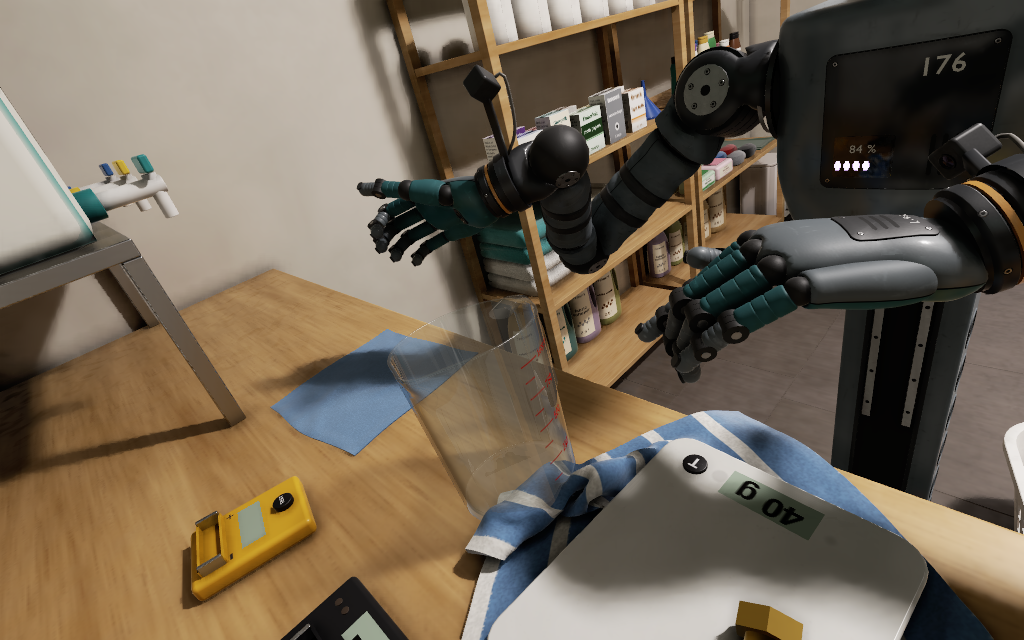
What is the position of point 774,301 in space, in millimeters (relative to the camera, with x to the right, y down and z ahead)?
(135, -10, 253)

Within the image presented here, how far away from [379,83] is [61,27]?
63.8 centimetres

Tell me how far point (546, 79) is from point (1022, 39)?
1.52m

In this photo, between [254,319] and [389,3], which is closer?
[254,319]

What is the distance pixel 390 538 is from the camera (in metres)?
0.41

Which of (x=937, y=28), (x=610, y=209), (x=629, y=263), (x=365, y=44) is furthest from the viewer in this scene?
(x=629, y=263)

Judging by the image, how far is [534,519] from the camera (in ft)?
1.21

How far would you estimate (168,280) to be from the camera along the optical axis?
1081 mm

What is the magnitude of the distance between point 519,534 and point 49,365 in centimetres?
110.8

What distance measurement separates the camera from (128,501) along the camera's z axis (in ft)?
1.77

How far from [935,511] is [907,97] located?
0.34 m

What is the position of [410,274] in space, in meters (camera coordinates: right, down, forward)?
(-0.311, -0.139, 1.504)

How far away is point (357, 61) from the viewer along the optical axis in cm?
126.8

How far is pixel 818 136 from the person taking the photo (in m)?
0.49

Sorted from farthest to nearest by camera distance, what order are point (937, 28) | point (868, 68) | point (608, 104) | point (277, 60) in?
1. point (608, 104)
2. point (277, 60)
3. point (868, 68)
4. point (937, 28)

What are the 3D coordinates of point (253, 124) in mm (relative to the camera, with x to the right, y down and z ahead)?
(-597, -452, 1134)

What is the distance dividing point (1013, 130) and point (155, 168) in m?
1.32

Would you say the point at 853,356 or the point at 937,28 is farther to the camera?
the point at 853,356

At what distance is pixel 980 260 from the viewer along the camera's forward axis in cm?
23.9

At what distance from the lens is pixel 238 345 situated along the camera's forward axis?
84.8cm

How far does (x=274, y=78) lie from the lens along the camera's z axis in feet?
3.76

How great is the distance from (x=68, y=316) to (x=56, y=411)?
28.4 centimetres

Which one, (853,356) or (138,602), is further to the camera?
(853,356)
